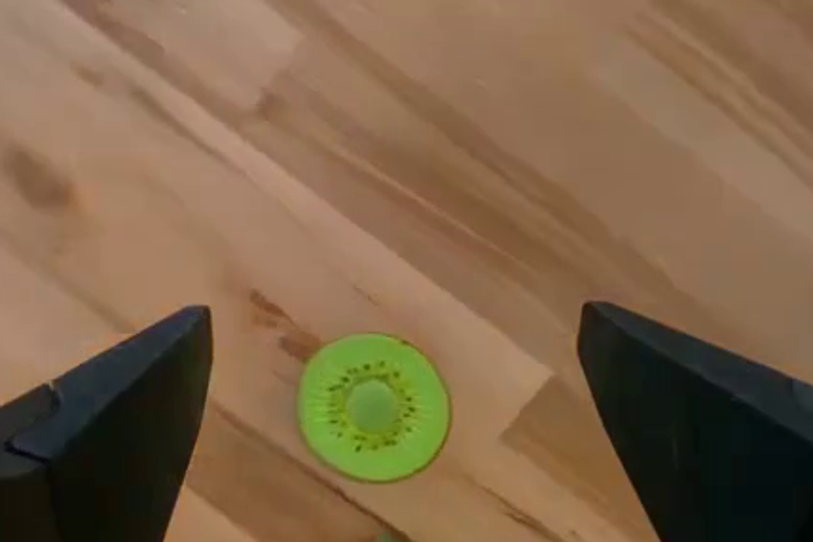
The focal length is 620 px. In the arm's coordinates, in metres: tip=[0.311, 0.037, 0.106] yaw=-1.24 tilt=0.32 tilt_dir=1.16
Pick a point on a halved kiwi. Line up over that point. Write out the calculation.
Halved kiwi: at (372, 391)
Spot straight below the gripper: (456, 228)
Gap right in the picture ≈ -0.023 m
Gap up in the picture ≈ -0.049 m
Picture right, in the arm's axes = (cos(yaw), sin(yaw)) = (cos(-1.24), sin(-1.24)) = (0.325, -0.946)
Picture up, in the arm's axes = (-sin(yaw), cos(yaw)) = (0.946, 0.325)
Move = gap right × picture right + gap up × picture up = -0.023 × (0.325, -0.946) + (-0.049) × (0.946, 0.325) = (-0.054, 0.006) m
Goal = tip + move = (0.311, 0.037) + (-0.054, 0.006) = (0.257, 0.043) m
Distance to move = √((-0.054)² + 0.006²) = 0.054 m
Already lined up (within 0.02 m)? 0.054 ≥ 0.02, so no
